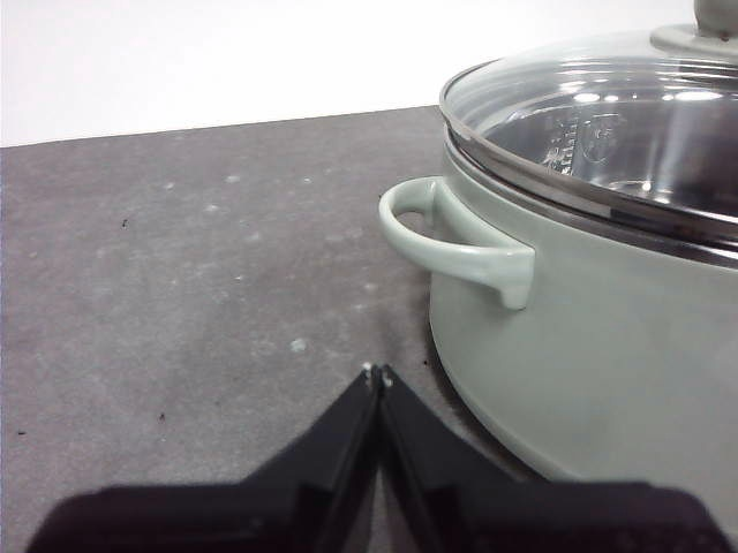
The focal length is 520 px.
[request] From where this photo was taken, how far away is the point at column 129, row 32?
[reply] Roughly 64.1 centimetres.
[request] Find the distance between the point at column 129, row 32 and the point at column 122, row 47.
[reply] About 2.1 centimetres.
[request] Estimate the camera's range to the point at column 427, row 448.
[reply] 8.9 centimetres.
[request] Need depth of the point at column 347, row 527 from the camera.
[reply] The point at column 347, row 527 sits about 8.6 centimetres away.
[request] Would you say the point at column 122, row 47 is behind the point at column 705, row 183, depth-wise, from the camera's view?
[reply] Yes
